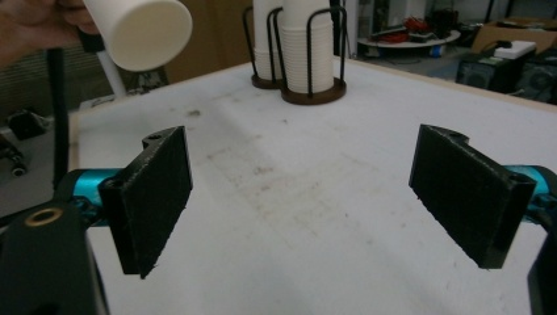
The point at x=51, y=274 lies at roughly 4.9cm from the camera.
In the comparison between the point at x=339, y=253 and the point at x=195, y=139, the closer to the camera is the point at x=339, y=253.
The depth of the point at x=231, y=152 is 34.6cm.
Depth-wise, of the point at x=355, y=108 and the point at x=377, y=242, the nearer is the point at x=377, y=242.
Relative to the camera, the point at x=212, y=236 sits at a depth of 23.6cm.
